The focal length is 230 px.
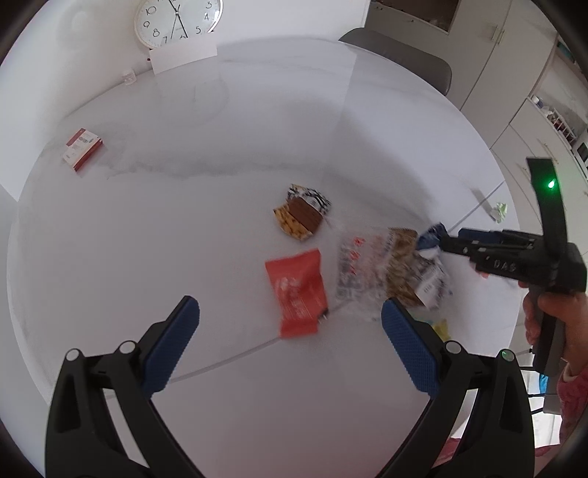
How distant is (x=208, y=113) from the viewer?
0.33 m

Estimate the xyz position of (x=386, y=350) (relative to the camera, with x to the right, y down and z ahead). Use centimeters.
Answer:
(9.9, 11.4, 19.7)

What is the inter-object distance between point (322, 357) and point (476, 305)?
22.6 cm

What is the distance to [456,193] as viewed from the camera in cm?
30.2

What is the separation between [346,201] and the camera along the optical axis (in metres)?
0.27

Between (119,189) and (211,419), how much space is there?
316mm

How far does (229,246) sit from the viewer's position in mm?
234

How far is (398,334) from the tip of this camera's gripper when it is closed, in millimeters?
66

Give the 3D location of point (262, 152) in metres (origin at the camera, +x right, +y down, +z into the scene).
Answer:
(-0.038, -0.120, 0.295)

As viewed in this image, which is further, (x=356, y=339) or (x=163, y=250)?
(x=163, y=250)

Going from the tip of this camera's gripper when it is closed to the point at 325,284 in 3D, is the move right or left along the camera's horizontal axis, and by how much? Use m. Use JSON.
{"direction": "right", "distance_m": 0.035}

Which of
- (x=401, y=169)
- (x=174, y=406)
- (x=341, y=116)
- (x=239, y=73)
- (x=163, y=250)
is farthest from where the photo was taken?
(x=239, y=73)

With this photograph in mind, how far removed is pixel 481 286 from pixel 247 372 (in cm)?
32.3

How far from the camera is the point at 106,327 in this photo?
0.18m

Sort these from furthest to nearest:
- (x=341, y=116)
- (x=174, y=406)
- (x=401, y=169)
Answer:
(x=341, y=116), (x=401, y=169), (x=174, y=406)

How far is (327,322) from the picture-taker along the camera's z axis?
8.16 inches

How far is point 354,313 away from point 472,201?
11.97 inches

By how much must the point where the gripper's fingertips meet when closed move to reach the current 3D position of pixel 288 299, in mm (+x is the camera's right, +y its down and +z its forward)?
(-2, 17, 61)

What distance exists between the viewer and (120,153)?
11.31 inches

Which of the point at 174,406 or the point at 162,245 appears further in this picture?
the point at 162,245

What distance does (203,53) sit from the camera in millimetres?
451

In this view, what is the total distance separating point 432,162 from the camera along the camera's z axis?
0.33 m

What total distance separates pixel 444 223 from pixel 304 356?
10.23 inches

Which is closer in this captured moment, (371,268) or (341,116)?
(371,268)

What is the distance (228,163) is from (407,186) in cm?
25.4

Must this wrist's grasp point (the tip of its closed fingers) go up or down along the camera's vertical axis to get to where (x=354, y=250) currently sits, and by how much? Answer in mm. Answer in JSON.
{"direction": "up", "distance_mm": 24}

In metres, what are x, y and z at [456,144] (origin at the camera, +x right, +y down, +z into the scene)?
(0.368, -0.209, 0.370)
